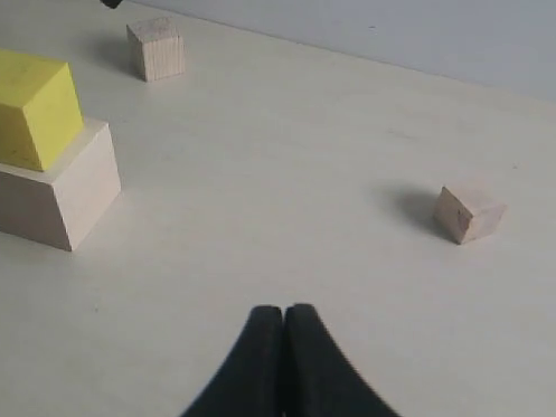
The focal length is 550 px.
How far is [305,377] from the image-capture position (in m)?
0.087

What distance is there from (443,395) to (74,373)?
10.22 inches

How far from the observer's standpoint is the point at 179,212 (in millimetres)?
503

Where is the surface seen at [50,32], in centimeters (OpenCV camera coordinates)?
(-29.3, -22.7, 71.2)

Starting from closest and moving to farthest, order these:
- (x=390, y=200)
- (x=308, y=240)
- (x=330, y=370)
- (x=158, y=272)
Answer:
1. (x=330, y=370)
2. (x=158, y=272)
3. (x=308, y=240)
4. (x=390, y=200)

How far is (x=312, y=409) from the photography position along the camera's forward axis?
77mm

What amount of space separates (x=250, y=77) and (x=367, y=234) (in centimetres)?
27.2

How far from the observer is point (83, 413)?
0.372 meters

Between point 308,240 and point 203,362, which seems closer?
point 203,362

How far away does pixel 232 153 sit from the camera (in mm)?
564

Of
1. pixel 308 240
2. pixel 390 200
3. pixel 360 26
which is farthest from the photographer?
pixel 360 26

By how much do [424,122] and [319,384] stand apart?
0.573 meters

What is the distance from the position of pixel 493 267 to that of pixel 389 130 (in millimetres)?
198

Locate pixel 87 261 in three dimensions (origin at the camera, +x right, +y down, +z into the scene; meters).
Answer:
(-0.157, 0.043, 0.459)

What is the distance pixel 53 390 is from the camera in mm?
382

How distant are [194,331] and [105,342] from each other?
64mm

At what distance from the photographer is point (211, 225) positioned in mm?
495

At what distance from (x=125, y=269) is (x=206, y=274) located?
66mm

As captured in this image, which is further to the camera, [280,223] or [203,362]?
[280,223]

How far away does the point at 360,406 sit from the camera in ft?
0.257

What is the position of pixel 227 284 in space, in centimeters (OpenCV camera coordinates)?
(-4.1, 6.2, 45.1)

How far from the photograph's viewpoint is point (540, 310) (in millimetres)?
452
